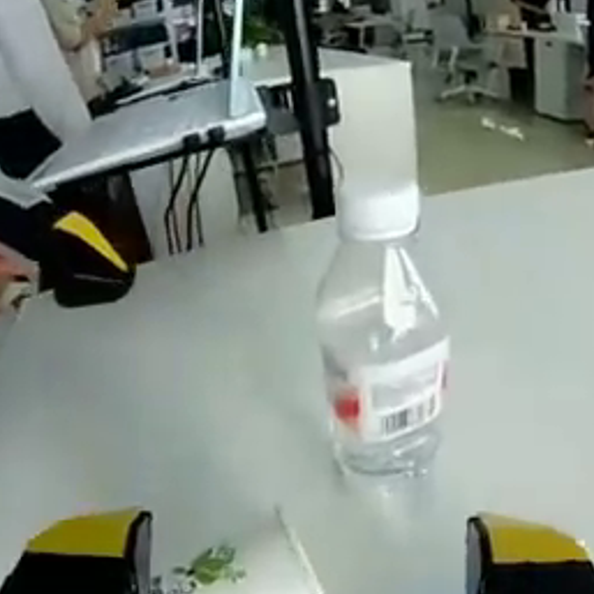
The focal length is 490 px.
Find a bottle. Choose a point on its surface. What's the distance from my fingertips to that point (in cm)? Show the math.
Where the fingertips would meet: pixel (344, 504), depth ≈ 12.8 cm
Bottle: pixel (384, 343), depth ≈ 19.2 cm
Ahead = object depth - fingertip depth = 19.2 - 12.8 = 6.4 cm
Right of the fingertips ≈ 2.1 cm
Down from the fingertips ≈ -4.0 cm
Straight-line distance = √(ahead² + right² + down²) = √(6.4² + 2.1² + (-4.0)²) = 7.8 cm
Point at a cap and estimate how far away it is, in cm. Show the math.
Location: (375, 211)
Edge pixels: (340, 211), (419, 211)
Span in the image = 419 - 340 = 79 px
Real span ≈ 2.9 cm
Distance = focal length × real span / span in the image = 490 × 2.9 / 79 = 18.0 cm
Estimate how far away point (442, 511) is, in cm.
24.7
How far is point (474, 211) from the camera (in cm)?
55.0
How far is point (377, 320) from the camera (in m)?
0.190
